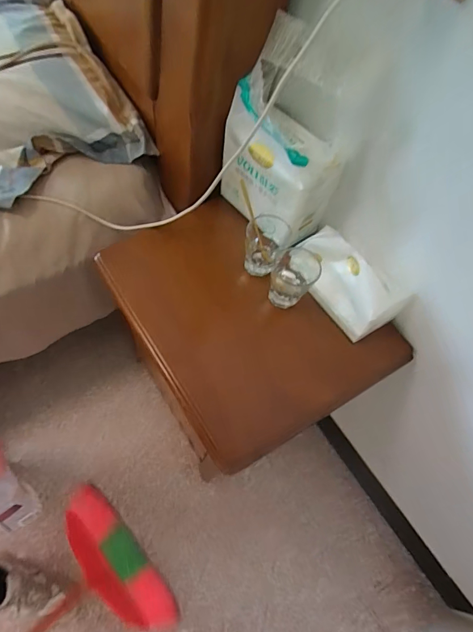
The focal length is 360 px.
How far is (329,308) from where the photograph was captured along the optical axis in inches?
24.66

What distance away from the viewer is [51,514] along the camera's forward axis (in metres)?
0.791

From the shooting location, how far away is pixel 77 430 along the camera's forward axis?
91.1 cm

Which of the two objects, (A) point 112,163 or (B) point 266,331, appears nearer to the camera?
(B) point 266,331

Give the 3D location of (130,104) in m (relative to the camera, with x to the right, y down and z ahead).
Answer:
(-0.218, -0.407, 0.746)

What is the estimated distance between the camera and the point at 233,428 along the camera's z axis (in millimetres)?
607

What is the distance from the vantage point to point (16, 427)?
0.863 m

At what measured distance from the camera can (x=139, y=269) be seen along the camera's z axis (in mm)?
674

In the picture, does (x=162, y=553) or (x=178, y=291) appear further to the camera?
(x=162, y=553)

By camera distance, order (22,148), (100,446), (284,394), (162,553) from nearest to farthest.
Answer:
(284,394) → (22,148) → (162,553) → (100,446)

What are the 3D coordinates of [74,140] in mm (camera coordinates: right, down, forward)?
(-317, -328, 698)

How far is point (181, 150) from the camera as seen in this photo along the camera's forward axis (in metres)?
0.741

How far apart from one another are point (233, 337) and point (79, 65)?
0.600 meters

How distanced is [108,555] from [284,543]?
0.447 m

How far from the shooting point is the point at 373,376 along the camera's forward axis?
1.982ft

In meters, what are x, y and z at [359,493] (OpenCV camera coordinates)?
(0.321, 0.484, 0.966)

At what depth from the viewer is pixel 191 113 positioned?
0.668m

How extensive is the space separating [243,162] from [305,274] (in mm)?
209

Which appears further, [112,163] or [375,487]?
[375,487]

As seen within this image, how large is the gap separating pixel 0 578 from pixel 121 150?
0.910 m

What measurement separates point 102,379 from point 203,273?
511 millimetres

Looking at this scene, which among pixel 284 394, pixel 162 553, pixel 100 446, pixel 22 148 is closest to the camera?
pixel 284 394

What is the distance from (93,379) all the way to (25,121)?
0.625 metres
